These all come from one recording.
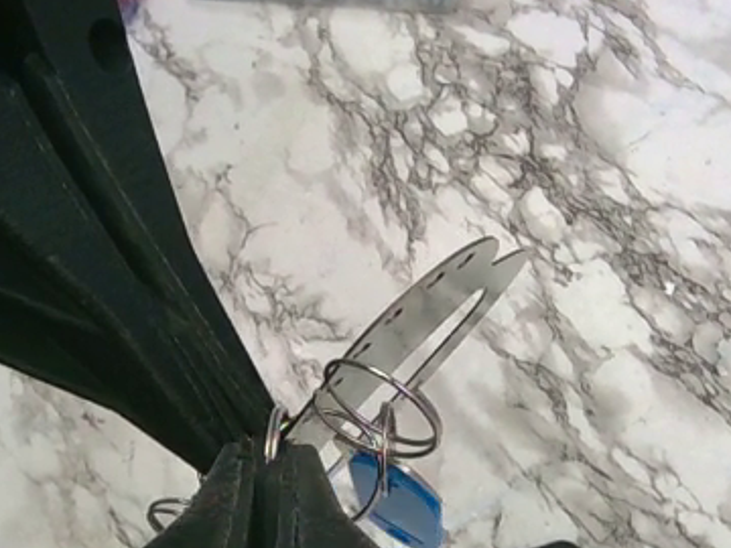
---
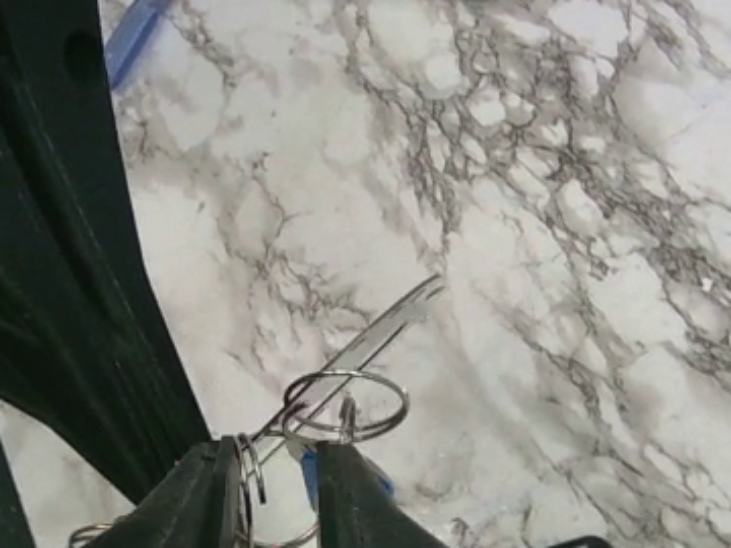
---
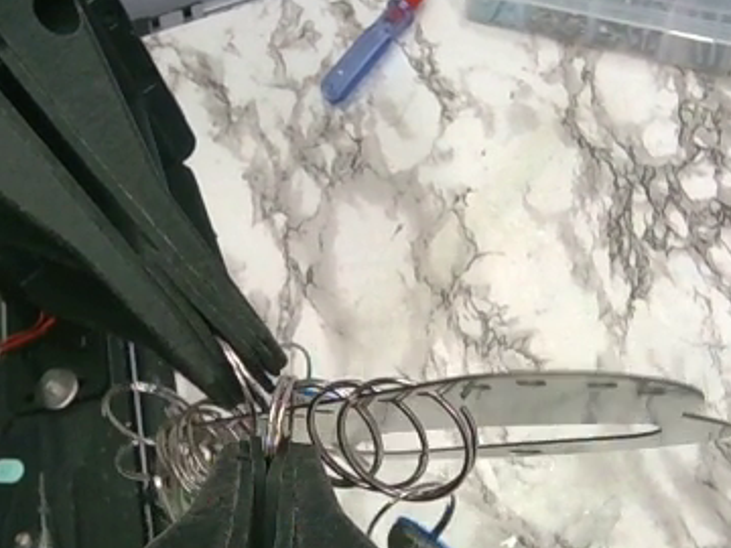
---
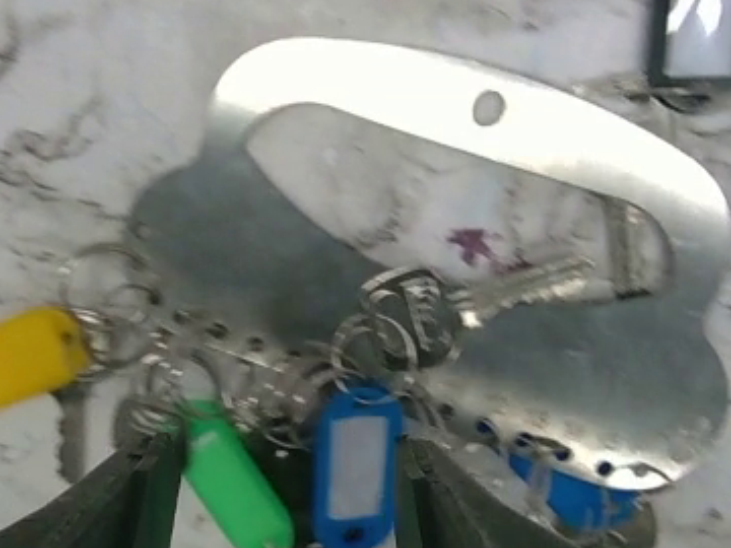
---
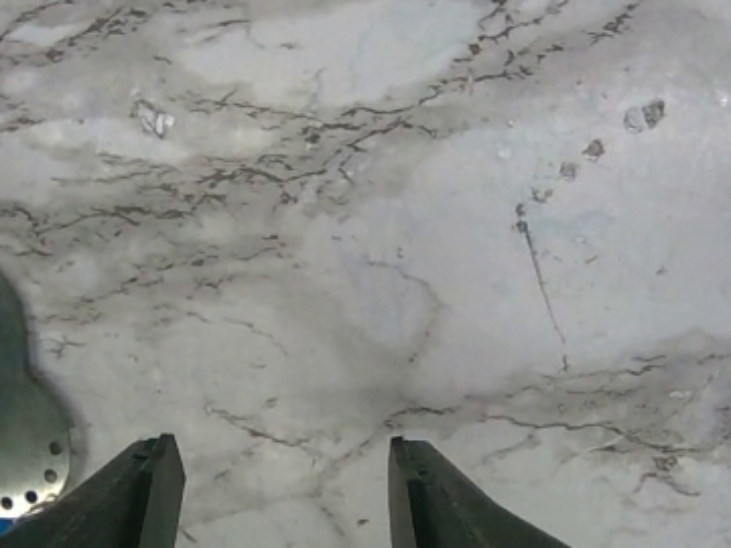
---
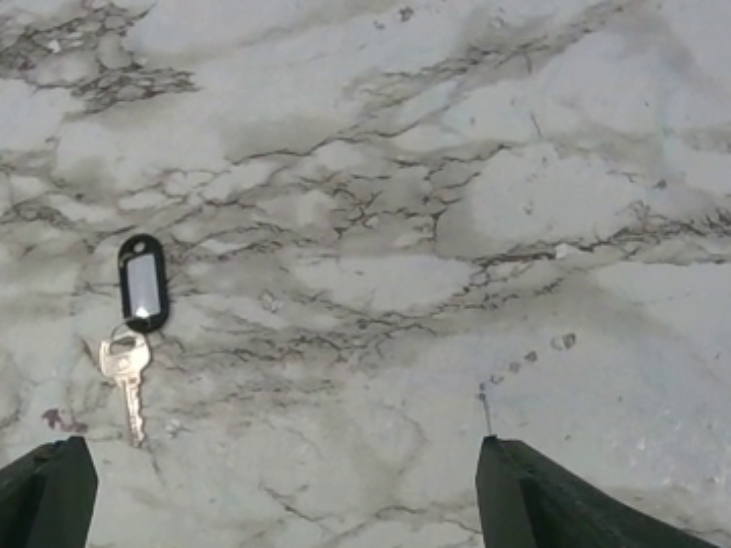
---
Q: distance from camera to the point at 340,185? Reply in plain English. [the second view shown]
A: Seen from the camera, the point at 340,185 lies at a depth of 511 millimetres.
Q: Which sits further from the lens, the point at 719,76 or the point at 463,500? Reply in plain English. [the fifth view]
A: Between the point at 463,500 and the point at 719,76, the object deeper in the scene is the point at 719,76.
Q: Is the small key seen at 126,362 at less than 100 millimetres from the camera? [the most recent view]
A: no
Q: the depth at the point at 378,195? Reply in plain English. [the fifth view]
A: Along the camera's viewing axis, the point at 378,195 is 207 millimetres out.
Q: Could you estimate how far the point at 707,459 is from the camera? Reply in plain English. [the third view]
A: From where the picture was taken, the point at 707,459 is about 440 millimetres away.
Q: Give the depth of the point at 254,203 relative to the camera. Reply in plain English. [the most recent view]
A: The z-distance from the camera to the point at 254,203 is 362 millimetres.
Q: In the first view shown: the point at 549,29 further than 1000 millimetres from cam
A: no
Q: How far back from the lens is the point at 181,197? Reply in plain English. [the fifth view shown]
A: The point at 181,197 has a depth from the camera of 213 millimetres.
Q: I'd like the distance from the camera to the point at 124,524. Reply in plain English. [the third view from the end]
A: The point at 124,524 has a depth from the camera of 108 millimetres.
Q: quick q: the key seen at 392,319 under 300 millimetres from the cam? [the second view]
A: no
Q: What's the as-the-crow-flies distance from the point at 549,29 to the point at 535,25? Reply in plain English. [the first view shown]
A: The distance separating the point at 549,29 and the point at 535,25 is roughly 10 millimetres.
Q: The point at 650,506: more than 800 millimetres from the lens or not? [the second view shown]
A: no
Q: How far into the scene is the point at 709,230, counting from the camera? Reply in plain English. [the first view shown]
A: Judging by eye, the point at 709,230 is 480 millimetres from the camera.
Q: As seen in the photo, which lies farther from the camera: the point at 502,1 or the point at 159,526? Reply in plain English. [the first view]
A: Of the point at 502,1 and the point at 159,526, the camera is farther from the point at 502,1.
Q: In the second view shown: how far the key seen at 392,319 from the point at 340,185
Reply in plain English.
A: Measured in 3D, the distance from the key seen at 392,319 to the point at 340,185 is 100 millimetres.
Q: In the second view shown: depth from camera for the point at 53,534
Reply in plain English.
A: From the lens, the point at 53,534 is about 413 millimetres away.
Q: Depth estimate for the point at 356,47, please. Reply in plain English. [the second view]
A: The point at 356,47 has a depth from the camera of 564 millimetres.
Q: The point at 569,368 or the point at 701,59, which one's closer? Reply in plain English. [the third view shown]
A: Between the point at 701,59 and the point at 569,368, the one that comes first in depth is the point at 569,368.
